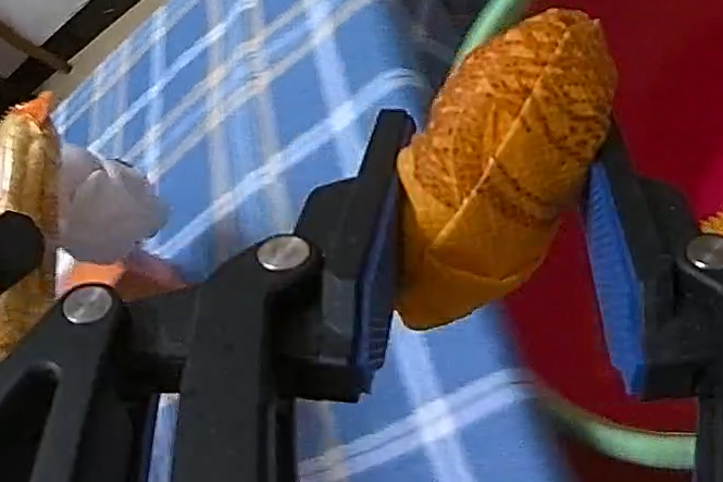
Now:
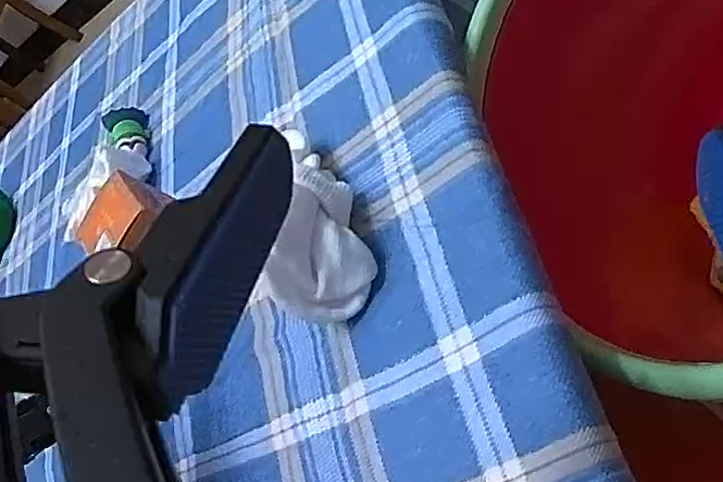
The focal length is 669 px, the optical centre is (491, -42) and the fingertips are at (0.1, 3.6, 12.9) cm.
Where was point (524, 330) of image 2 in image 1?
[499, 404]
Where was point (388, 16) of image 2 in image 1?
[367, 80]
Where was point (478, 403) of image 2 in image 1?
[454, 472]
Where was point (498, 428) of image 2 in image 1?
out of view
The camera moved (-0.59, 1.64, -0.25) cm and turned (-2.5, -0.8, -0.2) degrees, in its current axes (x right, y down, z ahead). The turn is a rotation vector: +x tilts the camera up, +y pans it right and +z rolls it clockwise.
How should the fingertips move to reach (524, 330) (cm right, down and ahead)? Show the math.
Match in image 1: (499, 404)
Lens distortion: too large to triangulate
Depth ≈ 18.0 cm
Right of the camera ≈ 1.0 cm
Down from the camera ≈ 11.2 cm
From the fingertips = (right, down, depth) − fingertips = (1.0, 11.2, 18.0) − (0.1, 3.6, 12.9) = (0.9, 7.6, 5.1) cm
Between the fingers? no
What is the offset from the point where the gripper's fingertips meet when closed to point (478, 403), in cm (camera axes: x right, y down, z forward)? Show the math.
Match in image 1: (454, 472)
Lens distortion: too large to triangulate
Depth ≈ 17.1 cm
Right of the camera ≈ -0.4 cm
Down from the camera ≈ 13.5 cm
From the fingertips = (right, down, depth) − fingertips = (-0.4, 13.5, 17.1) − (0.1, 3.6, 12.9) = (-0.5, 9.9, 4.2) cm
Between the fingers? no
